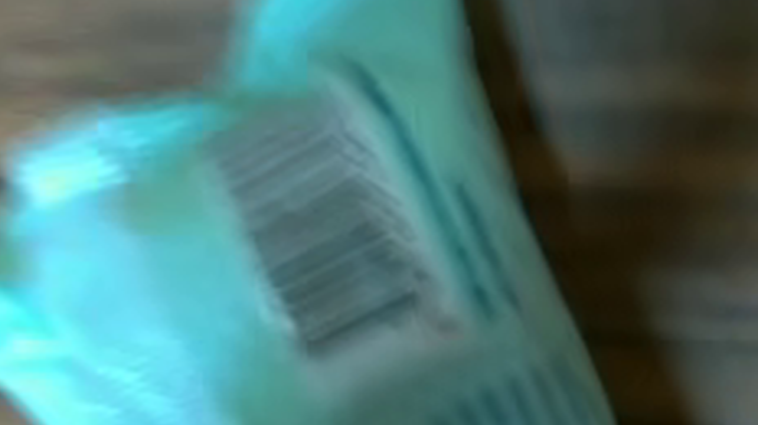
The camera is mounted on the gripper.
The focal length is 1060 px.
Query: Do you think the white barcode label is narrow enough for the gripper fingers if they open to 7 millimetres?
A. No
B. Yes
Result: A
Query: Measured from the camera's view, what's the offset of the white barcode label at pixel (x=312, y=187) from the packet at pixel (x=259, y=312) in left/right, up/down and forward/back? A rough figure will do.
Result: 6 millimetres right, 14 millimetres up, 5 millimetres back
